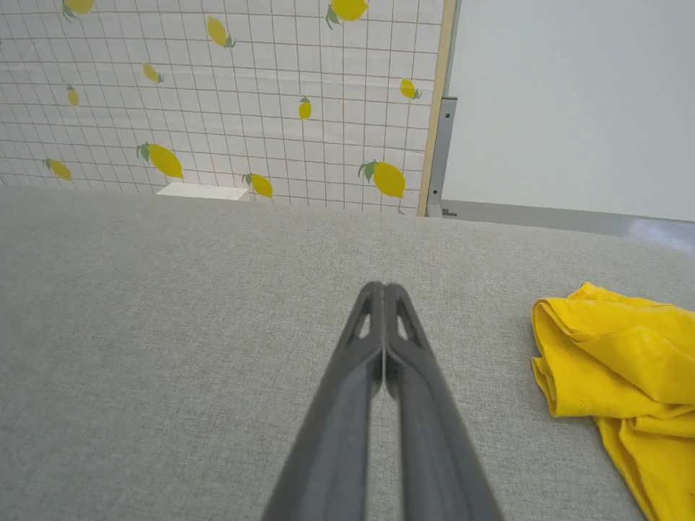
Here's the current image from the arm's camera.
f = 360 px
Assess if pixel (231,418) is at a larger distance from the camera than pixel (366,30). Return a boolean. false
Pixel (249,74) — depth? Reply in plain English. 80.2 centimetres or so.
What's the distance from my viewpoint to pixel (277,54)? Reply in plain English. It's about 76.8 centimetres away.
Pixel (61,94) is how far from the camera? Reply in plain English. I'd estimate 90.0 centimetres.
Tell me which of pixel (213,348) and pixel (179,69) sits nearer to the lens. Reply in plain English. The nearer one is pixel (213,348).
